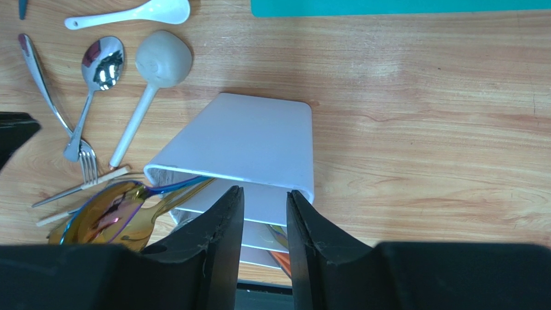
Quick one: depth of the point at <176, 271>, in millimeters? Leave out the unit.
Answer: 44
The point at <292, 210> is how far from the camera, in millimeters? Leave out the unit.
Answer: 112
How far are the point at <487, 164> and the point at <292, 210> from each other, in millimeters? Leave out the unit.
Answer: 255
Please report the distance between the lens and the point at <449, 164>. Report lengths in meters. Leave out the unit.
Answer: 0.285
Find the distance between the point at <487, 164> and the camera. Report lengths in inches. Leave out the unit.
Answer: 11.0
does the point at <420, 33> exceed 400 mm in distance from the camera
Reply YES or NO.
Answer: NO
